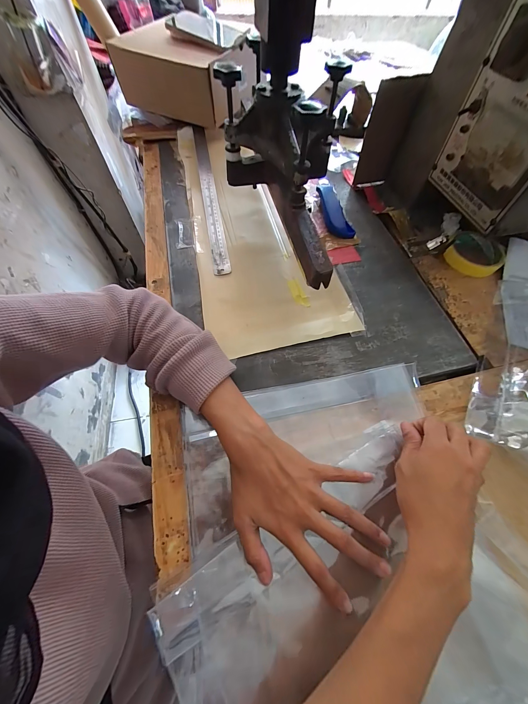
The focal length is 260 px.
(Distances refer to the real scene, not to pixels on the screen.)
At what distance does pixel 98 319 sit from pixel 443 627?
36.8cm

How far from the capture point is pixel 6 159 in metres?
0.751

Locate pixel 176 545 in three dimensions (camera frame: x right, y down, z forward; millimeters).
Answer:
(-83, 183, 250)

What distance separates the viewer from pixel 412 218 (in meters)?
0.469

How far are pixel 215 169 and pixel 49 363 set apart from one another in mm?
630

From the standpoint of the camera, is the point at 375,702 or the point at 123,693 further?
the point at 123,693

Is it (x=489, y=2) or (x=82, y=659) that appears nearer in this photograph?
(x=82, y=659)

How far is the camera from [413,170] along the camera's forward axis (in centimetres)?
45.5

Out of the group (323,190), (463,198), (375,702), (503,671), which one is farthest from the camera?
(323,190)

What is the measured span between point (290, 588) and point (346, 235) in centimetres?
48.5

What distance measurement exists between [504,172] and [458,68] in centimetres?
18.9

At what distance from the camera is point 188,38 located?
530 mm

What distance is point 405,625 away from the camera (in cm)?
16.6

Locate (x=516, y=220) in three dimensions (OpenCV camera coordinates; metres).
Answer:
(0.343, -0.180, 0.334)

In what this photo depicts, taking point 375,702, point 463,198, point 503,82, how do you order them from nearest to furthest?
point 375,702
point 503,82
point 463,198

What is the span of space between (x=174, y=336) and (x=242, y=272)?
0.583ft

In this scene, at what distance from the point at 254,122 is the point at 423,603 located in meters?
0.520

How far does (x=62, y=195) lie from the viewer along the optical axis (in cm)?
100.7

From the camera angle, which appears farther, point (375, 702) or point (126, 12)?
point (126, 12)

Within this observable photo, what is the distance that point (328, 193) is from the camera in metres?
0.475

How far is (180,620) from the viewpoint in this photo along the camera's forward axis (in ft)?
0.678

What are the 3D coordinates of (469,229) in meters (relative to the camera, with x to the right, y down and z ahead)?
(0.365, -0.218, 0.438)

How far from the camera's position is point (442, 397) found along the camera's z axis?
32.3 centimetres
